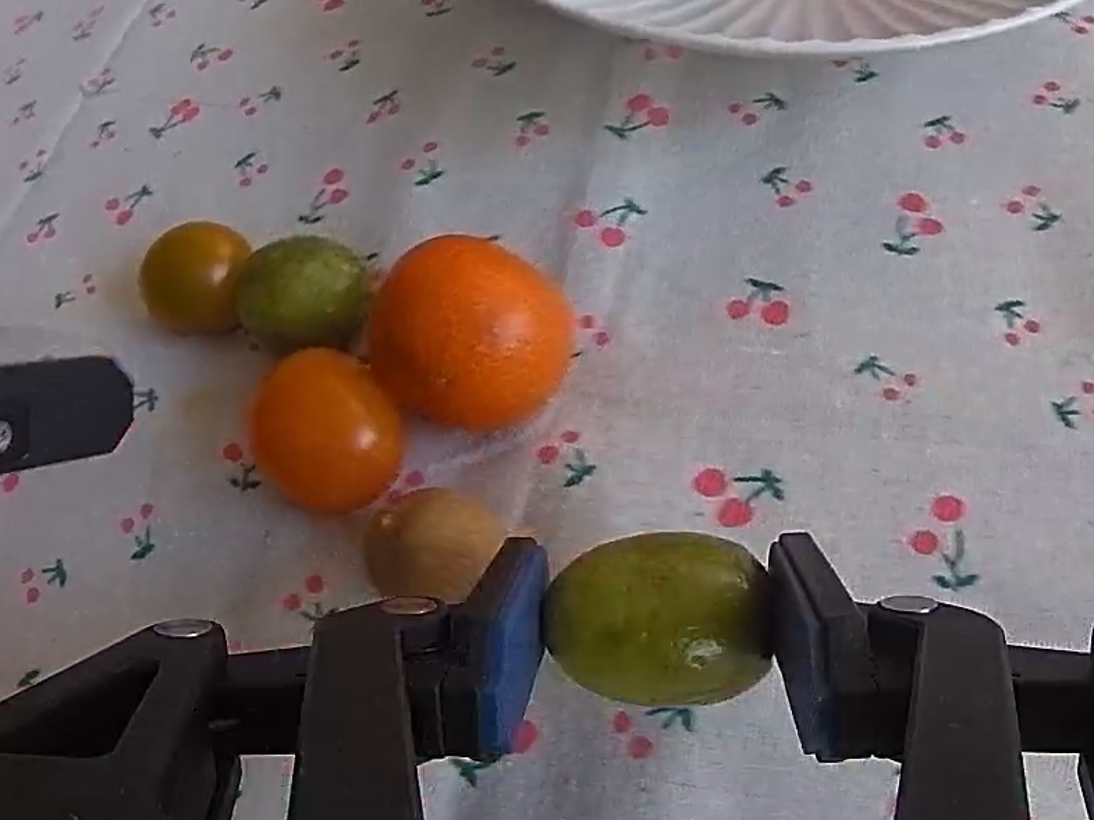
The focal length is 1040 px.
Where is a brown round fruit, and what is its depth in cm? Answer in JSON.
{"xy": [434, 543], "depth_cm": 18.5}
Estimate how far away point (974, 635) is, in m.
0.088
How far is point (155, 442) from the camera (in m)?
0.231
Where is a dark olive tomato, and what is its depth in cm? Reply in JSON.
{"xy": [194, 273], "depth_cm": 23.7}
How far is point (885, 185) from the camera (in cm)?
24.7
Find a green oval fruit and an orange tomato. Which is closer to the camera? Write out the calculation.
Green oval fruit: pixel (657, 617), depth: about 12.3 cm
Orange tomato: pixel (323, 432), depth: about 20.0 cm
Comparison: 12.3 < 20.0
Closer to the camera: green oval fruit
